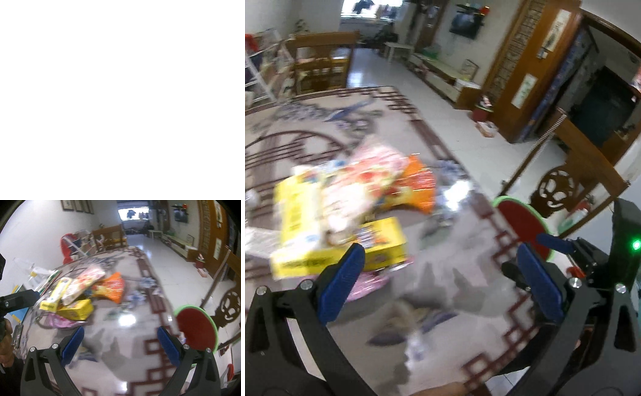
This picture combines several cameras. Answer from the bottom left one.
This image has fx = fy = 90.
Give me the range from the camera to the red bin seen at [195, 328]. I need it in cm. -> About 33 centimetres.
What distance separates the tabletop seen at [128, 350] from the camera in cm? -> About 19 centimetres from the camera.
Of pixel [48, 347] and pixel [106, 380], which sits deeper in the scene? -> I think pixel [48, 347].
